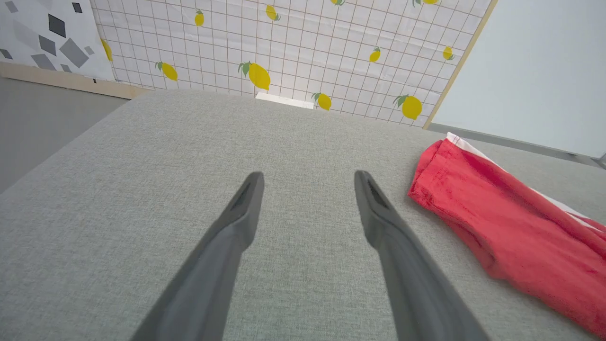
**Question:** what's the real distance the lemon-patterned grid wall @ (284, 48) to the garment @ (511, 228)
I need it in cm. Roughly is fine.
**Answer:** ~71cm

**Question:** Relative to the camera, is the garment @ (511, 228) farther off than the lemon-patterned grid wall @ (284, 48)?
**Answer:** no

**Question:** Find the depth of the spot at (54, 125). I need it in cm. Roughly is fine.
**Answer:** ~71cm

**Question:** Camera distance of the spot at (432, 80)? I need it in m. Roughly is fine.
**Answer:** ~0.75m

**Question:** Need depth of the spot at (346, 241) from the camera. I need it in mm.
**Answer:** ~196mm

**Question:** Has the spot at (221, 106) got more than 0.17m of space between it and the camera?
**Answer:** yes

